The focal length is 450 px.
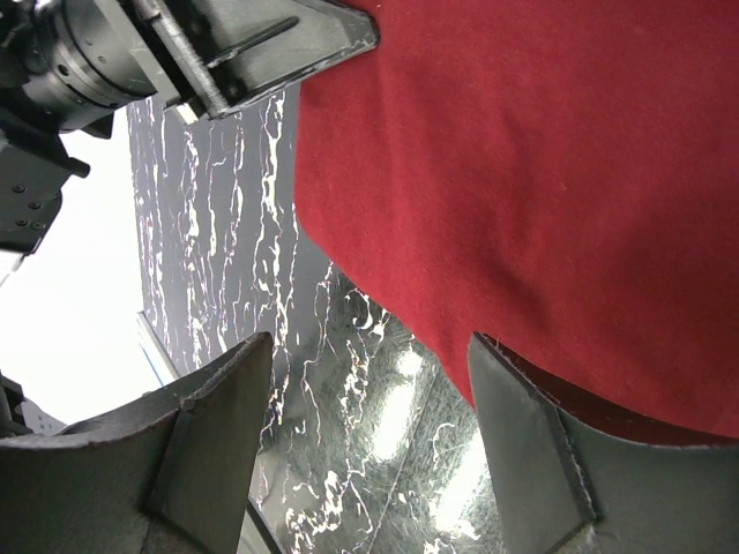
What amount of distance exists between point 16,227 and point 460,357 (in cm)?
26.4

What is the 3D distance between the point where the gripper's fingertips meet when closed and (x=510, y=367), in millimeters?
54

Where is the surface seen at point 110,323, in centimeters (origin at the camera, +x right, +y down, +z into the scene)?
(-47.8, 7.6, 81.3)

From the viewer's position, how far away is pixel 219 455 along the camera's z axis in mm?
98

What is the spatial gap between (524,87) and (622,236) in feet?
0.21

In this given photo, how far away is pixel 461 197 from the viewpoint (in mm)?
195

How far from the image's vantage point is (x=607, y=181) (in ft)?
0.49

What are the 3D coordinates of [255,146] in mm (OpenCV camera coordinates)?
(-93, -107, 354)

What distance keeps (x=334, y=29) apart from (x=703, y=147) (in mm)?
156

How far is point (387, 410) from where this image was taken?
29.5 centimetres

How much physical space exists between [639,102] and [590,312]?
2.83 inches

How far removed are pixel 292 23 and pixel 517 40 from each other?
103 mm

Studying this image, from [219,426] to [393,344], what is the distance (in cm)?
18.3

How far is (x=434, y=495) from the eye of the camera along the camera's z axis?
0.904 feet

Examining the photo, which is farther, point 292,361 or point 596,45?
point 292,361

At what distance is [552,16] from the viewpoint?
0.15m

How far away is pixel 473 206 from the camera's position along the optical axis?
7.56 inches

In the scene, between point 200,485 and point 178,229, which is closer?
point 200,485

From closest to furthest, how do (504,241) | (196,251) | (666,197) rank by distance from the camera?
1. (666,197)
2. (504,241)
3. (196,251)

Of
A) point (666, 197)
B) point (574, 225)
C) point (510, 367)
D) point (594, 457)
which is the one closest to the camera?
point (594, 457)

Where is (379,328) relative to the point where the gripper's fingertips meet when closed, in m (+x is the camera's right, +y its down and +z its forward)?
(0.005, 0.010, 0.134)

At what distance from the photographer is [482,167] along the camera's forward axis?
18.6 centimetres

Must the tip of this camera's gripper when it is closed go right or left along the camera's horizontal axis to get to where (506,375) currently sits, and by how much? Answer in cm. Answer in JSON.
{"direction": "right", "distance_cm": 3.3}

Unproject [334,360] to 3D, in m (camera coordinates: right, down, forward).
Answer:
(-0.029, 0.058, 0.333)

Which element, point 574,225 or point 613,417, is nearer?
point 613,417

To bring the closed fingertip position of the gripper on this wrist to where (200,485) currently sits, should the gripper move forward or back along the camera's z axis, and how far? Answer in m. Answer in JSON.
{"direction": "back", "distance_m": 0.062}

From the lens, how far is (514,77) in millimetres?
167
